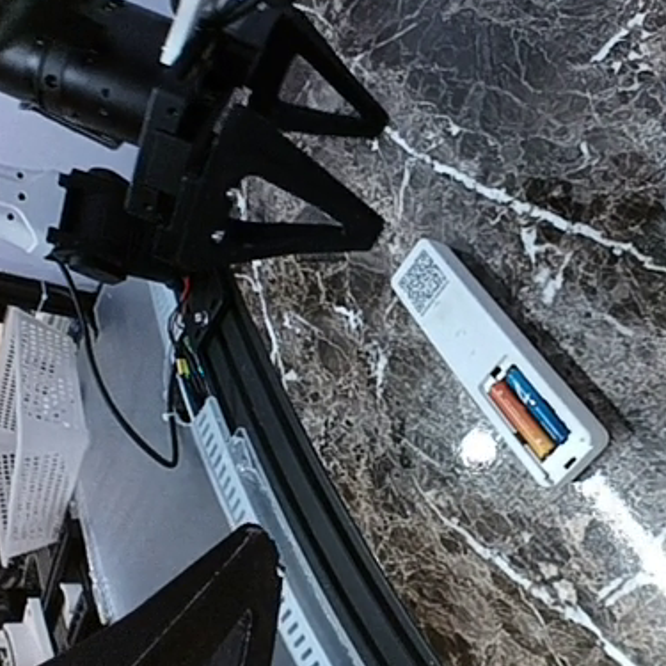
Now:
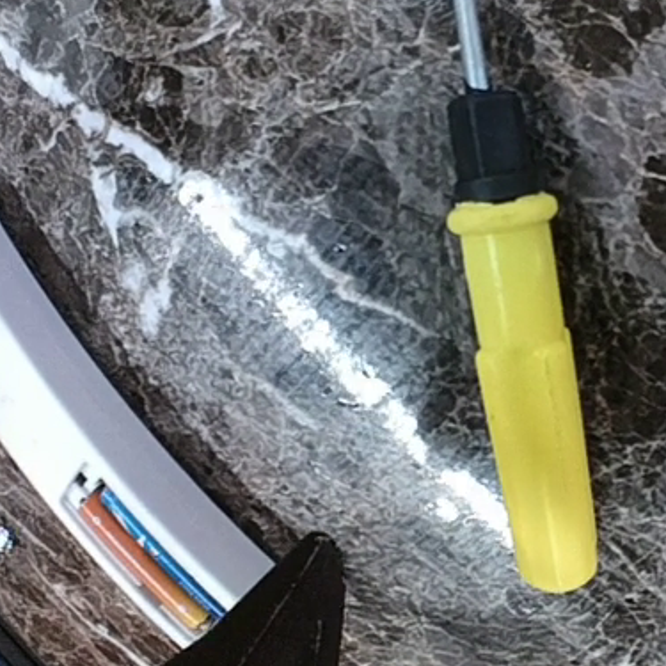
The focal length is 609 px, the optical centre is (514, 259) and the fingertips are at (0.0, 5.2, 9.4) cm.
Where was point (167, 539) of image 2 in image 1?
[543, 386]
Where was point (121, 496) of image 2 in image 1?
[522, 367]
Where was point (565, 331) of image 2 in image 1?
out of view
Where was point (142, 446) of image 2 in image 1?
[536, 355]
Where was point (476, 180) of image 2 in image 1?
out of view
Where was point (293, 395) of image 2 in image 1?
[622, 319]
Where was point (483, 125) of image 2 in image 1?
out of view
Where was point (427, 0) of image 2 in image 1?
out of view
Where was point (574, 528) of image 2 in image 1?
out of view
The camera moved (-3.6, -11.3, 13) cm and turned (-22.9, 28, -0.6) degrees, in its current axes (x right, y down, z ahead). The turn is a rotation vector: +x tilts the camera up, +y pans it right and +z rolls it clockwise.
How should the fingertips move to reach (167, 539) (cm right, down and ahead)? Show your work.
Same point in image 1: (543, 386)
Lens distortion: too large to triangulate
Depth ≈ 11.5 cm
Right of the camera ≈ -8.0 cm
Down from the camera ≈ 6.5 cm
Offset = (right, down, depth) − fingertips = (-8.0, 6.5, 11.5) − (0.0, 5.2, 9.4) = (-8.0, 1.3, 2.1) cm
Between the fingers? no
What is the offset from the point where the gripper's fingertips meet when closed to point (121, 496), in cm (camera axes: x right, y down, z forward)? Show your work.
Same point in image 1: (522, 367)
Lens distortion: too large to triangulate
Depth ≈ 11.4 cm
Right of the camera ≈ -9.1 cm
Down from the camera ≈ 5.5 cm
Offset = (right, down, depth) − fingertips = (-9.1, 5.5, 11.4) − (0.0, 5.2, 9.4) = (-9.1, 0.3, 2.0) cm
Between the fingers? no
